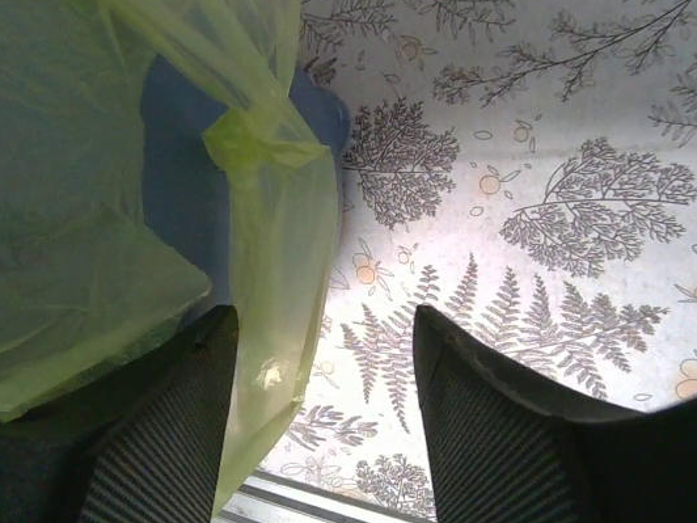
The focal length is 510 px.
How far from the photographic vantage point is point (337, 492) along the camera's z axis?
326mm

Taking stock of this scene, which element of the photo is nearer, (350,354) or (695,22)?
(695,22)

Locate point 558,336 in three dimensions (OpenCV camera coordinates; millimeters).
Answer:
(98, 35, 242)

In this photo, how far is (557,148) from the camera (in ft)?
0.728

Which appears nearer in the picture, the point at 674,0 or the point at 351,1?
the point at 674,0

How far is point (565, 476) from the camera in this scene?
55mm

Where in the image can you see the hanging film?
[282,323]

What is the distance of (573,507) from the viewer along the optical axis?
0.195ft

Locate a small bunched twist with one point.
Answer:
(245, 139)

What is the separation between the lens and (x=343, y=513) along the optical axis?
32.9 centimetres

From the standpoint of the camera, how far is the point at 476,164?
23.8 cm

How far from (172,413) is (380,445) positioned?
9.24 inches

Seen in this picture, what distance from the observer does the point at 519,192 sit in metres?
0.233

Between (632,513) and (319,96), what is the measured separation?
214mm

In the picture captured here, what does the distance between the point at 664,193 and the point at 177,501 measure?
21.0 cm

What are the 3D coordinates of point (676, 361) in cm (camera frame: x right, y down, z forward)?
(14.0, 4.2, 22.3)

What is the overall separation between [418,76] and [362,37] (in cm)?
3.5

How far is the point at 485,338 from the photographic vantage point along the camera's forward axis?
257mm

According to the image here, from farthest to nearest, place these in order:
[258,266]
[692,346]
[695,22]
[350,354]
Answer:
[350,354], [692,346], [695,22], [258,266]
